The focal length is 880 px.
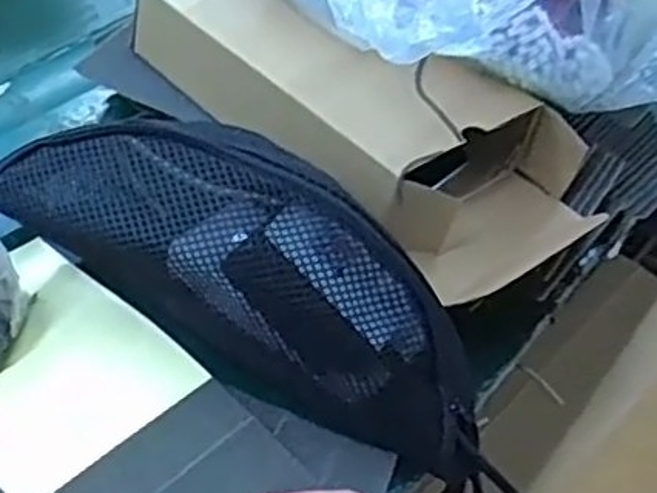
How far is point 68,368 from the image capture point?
43.3 centimetres

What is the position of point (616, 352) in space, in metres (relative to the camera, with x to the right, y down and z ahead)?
(0.279, 0.107, 0.956)

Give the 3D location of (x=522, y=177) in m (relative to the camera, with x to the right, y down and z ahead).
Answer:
(0.112, -0.041, 0.566)

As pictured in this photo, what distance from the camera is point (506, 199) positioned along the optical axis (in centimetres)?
55.5

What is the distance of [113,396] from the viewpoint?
0.423 metres

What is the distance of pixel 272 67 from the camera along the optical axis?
0.520 m

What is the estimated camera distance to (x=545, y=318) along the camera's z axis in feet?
1.837

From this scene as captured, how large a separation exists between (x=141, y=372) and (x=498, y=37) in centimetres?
27.3

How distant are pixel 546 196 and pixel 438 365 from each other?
0.165 meters

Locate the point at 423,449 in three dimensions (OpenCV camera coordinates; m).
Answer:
(0.045, 0.103, 0.461)

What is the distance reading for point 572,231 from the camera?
21.17 inches

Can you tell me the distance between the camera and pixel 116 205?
45.5 centimetres

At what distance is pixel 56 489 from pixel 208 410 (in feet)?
0.283

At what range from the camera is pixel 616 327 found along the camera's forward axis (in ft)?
3.090

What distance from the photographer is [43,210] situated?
17.72 inches
